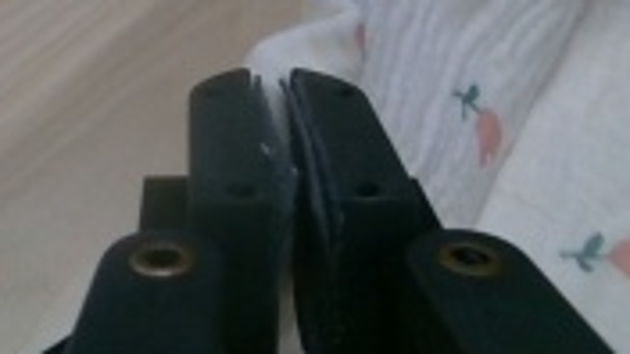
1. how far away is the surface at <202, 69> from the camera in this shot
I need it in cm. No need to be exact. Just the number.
24
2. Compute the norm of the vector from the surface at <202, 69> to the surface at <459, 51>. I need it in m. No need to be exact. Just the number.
0.08
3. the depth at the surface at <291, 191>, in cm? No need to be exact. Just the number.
9
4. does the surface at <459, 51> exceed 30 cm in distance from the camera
nope
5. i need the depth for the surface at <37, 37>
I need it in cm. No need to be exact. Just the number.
23
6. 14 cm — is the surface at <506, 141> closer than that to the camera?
nope
